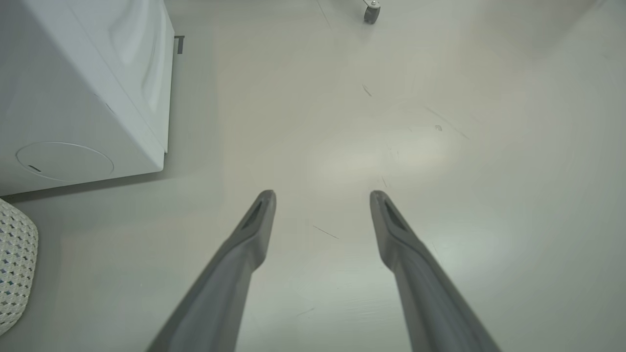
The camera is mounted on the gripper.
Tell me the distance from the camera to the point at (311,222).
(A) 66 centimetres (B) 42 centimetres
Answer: B
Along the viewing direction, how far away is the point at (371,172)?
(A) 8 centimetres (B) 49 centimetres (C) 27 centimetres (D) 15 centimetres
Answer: B
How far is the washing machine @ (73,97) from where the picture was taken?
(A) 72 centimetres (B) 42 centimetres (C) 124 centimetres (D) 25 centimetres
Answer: D
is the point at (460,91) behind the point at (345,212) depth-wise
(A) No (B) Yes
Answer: B
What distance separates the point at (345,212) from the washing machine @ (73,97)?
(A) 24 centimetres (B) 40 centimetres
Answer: B
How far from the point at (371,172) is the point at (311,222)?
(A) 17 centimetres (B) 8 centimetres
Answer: A
